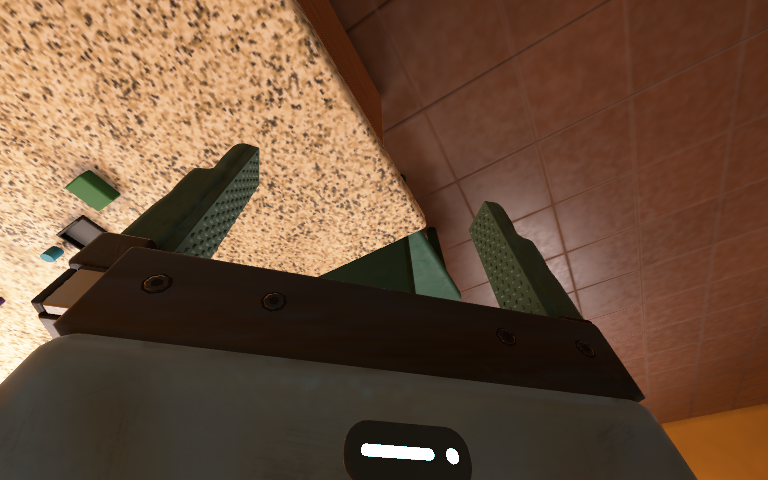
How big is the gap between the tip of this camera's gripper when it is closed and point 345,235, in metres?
0.388

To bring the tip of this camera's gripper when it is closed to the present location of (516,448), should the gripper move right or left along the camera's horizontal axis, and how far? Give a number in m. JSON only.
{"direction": "right", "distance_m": 0.026}

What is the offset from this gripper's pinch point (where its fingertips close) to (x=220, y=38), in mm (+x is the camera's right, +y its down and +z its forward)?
(-187, -212, 201)

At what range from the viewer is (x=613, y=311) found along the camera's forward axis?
1.990 metres

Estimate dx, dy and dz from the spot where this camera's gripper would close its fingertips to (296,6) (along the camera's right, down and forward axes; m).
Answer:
(-0.095, -0.241, 0.190)

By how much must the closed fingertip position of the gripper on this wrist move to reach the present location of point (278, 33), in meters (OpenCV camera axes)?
(-0.118, -0.217, 0.199)

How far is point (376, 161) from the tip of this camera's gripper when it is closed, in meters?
0.312

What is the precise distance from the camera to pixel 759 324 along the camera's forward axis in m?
2.110

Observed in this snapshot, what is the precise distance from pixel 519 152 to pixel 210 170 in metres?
1.402

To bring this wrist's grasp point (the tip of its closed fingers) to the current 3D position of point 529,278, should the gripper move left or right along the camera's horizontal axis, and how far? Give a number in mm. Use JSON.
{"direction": "right", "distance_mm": 58}

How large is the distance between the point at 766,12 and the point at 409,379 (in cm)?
178.7

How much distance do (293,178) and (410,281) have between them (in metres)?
0.442

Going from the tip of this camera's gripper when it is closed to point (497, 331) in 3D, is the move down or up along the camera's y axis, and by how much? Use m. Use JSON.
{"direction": "down", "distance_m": 0.044}

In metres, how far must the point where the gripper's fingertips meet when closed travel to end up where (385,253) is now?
0.785

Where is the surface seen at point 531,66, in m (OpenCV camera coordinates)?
(0.540, -0.635, 1.097)

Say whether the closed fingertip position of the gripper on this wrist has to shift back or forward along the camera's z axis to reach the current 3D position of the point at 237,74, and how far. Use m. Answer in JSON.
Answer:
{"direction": "forward", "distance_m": 0.224}

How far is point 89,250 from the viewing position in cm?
6.7

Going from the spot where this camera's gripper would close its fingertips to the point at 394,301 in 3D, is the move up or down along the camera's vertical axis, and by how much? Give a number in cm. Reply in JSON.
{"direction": "down", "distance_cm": 3.7}

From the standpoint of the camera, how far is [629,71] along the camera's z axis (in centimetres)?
111.3

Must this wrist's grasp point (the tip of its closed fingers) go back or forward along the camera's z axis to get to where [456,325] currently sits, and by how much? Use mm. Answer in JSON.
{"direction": "back", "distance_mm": 85}
